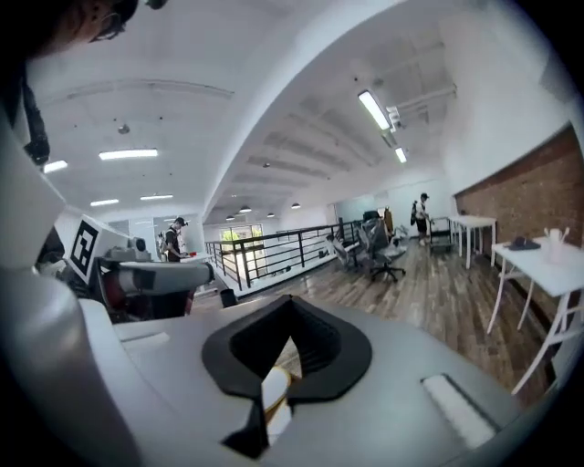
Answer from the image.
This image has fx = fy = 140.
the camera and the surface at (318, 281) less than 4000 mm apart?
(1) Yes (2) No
1
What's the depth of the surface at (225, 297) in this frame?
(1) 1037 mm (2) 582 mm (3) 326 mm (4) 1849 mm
4
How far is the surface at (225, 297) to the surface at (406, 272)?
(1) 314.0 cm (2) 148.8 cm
1
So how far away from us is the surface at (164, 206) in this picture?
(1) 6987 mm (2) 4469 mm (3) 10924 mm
2
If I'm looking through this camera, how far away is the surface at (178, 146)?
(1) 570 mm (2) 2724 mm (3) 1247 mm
2
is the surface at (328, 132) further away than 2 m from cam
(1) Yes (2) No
1
